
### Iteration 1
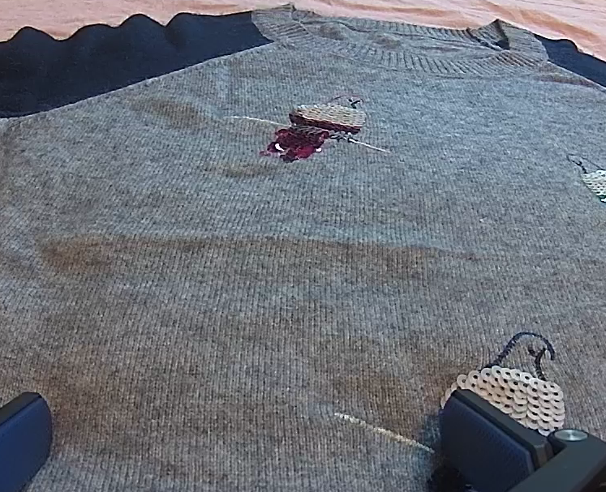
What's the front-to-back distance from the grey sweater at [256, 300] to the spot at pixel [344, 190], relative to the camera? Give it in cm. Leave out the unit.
5.1

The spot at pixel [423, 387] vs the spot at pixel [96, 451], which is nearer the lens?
spot at pixel [96, 451]

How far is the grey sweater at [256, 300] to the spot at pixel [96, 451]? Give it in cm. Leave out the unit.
6.6

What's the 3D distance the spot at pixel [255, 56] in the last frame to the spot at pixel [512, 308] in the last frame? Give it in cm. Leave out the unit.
22.1

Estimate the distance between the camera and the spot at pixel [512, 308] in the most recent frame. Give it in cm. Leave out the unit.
18.3


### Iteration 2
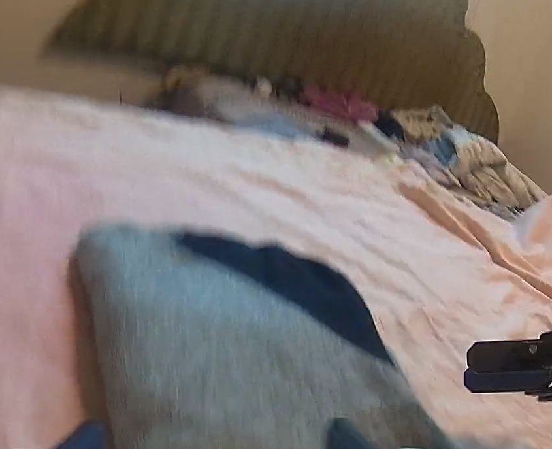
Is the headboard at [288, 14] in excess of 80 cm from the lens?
Yes

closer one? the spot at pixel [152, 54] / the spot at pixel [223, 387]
spot at pixel [223, 387]

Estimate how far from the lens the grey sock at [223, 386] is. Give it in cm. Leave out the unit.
23.1

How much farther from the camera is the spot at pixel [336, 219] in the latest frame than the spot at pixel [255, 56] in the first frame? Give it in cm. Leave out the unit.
27.6

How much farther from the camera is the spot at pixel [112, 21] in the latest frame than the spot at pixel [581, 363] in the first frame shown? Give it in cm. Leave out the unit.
115.1

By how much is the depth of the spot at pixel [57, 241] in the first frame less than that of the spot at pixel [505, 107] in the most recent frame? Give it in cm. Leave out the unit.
215.9

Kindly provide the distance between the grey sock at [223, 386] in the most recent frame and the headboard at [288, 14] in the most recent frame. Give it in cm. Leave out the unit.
155.2

